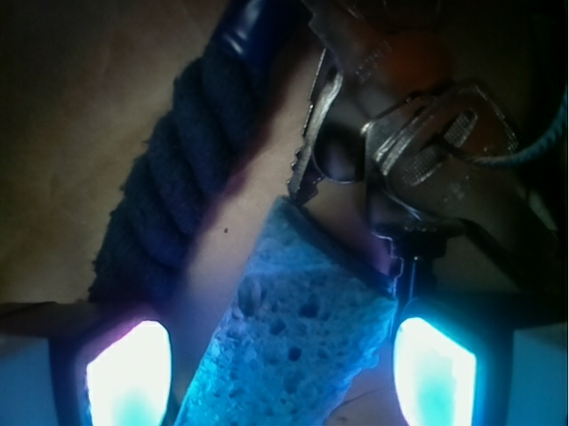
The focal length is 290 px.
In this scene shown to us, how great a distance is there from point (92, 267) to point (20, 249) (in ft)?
0.06

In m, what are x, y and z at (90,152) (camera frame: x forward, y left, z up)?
(0.063, 0.040, 0.014)

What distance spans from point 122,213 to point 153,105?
0.085 ft

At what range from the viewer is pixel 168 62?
60 mm

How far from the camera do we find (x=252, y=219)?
0.07m

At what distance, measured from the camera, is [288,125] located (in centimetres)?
6.7

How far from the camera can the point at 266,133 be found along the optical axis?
6.8cm

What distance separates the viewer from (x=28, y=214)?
64 millimetres

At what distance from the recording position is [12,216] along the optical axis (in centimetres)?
6.3

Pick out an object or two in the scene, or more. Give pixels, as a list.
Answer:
- dark rope (170, 191)
- blue sponge (293, 342)

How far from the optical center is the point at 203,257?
0.233ft

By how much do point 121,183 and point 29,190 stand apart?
0.02 metres

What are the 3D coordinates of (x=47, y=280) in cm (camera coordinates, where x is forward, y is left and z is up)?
(6.9, 5.6, -1.6)

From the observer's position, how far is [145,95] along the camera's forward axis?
0.06 metres

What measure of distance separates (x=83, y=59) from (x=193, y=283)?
0.179 ft
